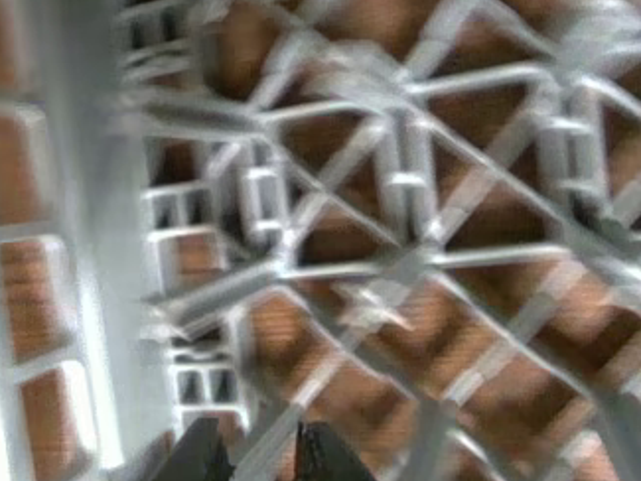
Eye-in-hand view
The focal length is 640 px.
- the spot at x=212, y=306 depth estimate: 19.8 cm
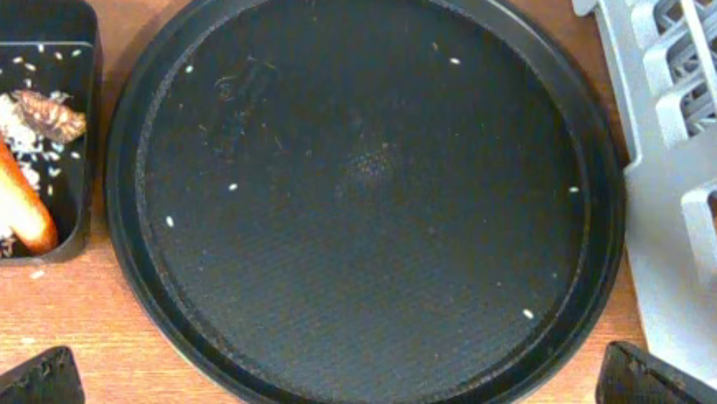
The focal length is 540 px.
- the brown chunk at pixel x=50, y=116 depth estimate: 34.2 cm
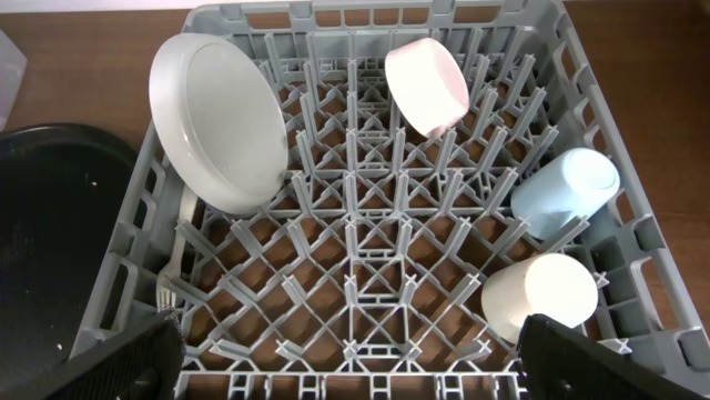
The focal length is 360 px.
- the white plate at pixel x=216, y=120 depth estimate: 32.7 cm
